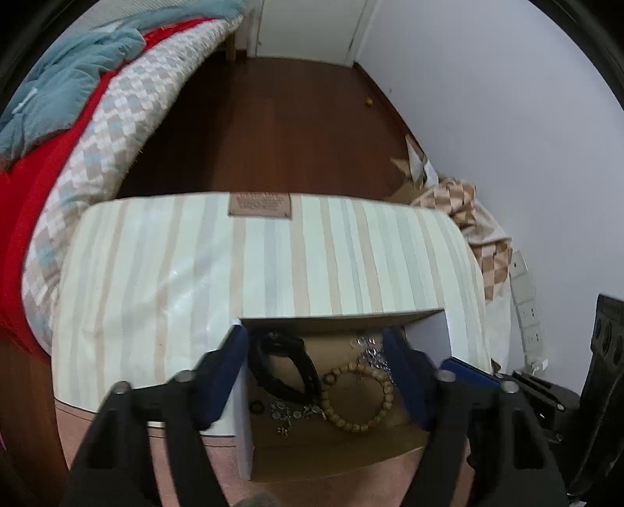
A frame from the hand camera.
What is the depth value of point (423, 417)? I'd estimate 0.07 m.
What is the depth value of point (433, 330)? I'd estimate 0.20 m.
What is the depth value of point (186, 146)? I'd estimate 0.84 m.
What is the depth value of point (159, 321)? I'd estimate 0.19 m.
